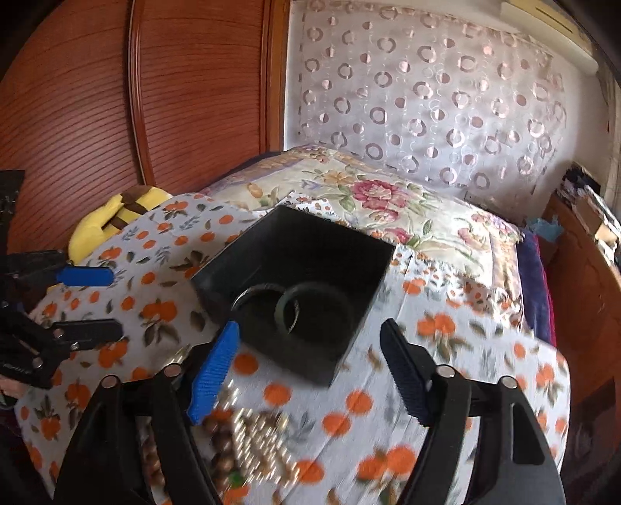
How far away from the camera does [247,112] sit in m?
0.999

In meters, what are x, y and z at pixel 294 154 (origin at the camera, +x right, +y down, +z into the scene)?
(-0.078, -0.591, 1.218)

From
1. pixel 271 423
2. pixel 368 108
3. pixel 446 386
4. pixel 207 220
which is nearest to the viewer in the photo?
pixel 446 386

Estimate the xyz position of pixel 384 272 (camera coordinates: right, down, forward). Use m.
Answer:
(0.058, 0.008, 0.180)

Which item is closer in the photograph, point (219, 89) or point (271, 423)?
point (271, 423)

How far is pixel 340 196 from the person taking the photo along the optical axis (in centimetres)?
96.3

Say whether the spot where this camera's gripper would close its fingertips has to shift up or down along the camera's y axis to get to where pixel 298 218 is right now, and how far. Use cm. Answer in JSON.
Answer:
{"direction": "up", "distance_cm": 8.0}

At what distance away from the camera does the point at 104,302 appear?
0.670 feet

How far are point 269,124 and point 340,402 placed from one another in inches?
53.72

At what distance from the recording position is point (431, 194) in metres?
1.048

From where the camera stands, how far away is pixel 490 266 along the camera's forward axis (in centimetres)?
68.9

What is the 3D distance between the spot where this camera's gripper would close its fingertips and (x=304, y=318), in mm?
77

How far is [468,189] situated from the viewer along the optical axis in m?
1.563

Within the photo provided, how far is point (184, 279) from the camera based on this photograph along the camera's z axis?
0.239 metres

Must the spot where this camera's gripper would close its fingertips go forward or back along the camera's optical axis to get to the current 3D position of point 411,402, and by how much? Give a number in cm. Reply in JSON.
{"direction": "back", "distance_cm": 6.0}

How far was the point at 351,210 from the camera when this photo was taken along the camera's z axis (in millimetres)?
892

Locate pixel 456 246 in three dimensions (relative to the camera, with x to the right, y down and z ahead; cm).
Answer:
(54.3, -5.9, 76.1)

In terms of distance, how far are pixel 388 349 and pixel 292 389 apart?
3.97 inches

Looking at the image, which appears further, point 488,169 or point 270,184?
point 488,169

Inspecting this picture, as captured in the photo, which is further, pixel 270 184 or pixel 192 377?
pixel 270 184

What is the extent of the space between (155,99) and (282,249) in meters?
0.827

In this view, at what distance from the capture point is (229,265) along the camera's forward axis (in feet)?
0.663

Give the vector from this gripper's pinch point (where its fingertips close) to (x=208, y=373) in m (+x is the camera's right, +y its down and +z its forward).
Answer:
(-0.038, 0.005, -0.053)

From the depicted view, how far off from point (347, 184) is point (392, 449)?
3.460 feet

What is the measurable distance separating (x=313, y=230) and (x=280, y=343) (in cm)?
12.8

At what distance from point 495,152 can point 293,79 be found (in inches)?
71.20

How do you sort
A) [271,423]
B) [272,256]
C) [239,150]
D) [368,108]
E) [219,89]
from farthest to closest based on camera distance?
1. [368,108]
2. [239,150]
3. [219,89]
4. [272,256]
5. [271,423]
